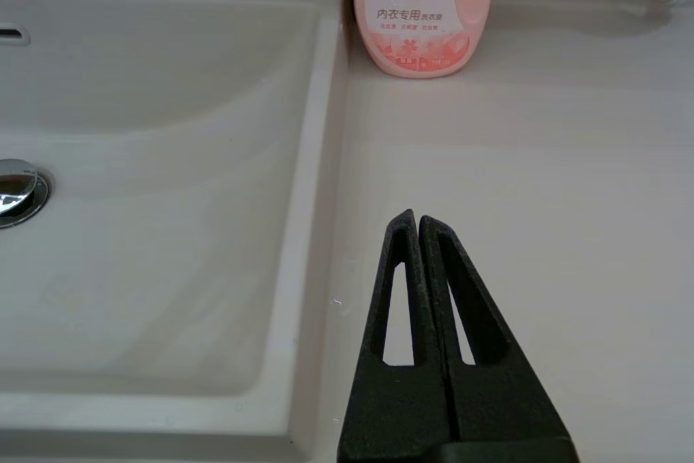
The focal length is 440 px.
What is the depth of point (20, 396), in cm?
20.4
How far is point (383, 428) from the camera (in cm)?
7.1
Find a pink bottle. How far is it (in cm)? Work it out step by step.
Pixel: (421, 37)
Opposite edges: (362, 39), (479, 39)
Apparent size = 479 − 362 = 117 px
Real size ≈ 9.8 cm
Depth = focal length × real size / apparent size = 440 × 9.8 / 117 = 36.9 cm
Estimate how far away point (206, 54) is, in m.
0.38
